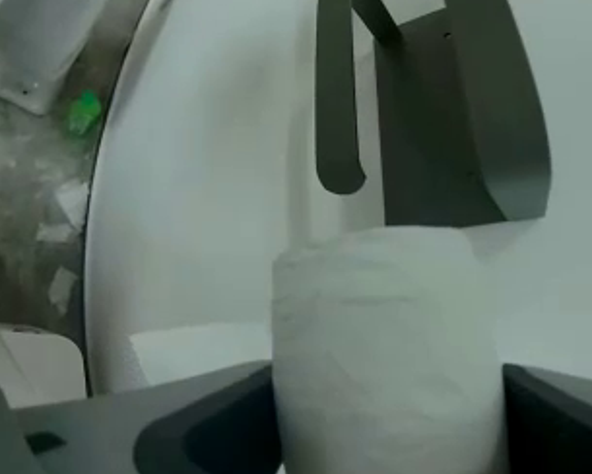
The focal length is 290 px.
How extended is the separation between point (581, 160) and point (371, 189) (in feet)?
0.477

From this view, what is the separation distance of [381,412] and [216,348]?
0.317 meters

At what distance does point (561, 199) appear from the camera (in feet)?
0.392

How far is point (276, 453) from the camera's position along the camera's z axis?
8.1 centimetres

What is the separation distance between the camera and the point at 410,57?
185mm

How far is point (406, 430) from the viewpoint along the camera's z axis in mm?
59

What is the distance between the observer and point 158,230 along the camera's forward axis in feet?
1.492

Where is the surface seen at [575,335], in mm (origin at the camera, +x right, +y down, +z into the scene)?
(152, 61, 112)

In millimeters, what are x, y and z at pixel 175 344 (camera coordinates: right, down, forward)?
(-165, 142, 395)

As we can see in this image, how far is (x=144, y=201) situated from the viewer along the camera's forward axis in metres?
0.491

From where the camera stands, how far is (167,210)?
0.439 metres

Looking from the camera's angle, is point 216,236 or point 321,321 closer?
point 321,321

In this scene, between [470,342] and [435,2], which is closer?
[470,342]

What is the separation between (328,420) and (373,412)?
1.2cm

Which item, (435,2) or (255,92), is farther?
(255,92)

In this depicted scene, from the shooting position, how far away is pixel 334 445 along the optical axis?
0.214 ft

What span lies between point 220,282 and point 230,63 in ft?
0.910
